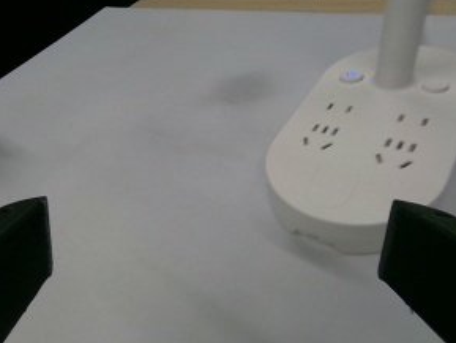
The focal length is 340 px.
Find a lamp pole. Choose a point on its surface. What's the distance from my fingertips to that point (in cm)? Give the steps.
Where the fingertips would meet: pixel (206, 201), depth ~ 11.2 cm
Lamp pole: pixel (401, 35), depth ~ 20.4 cm
Forward = object depth - fingertip depth = 20.4 - 11.2 = 9.2 cm
Right of the fingertips ~ 12.4 cm
Down from the fingertips ~ -9.4 cm
Total distance = sqrt(forward**2 + right**2 + down**2) = sqrt(9.2**2 + 12.4**2 + (-9.4)**2) = 18.1 cm
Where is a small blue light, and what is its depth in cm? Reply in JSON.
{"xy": [349, 73], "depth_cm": 25.1}
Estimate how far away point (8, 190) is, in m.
0.333
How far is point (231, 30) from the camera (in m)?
0.422
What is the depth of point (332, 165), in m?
0.201
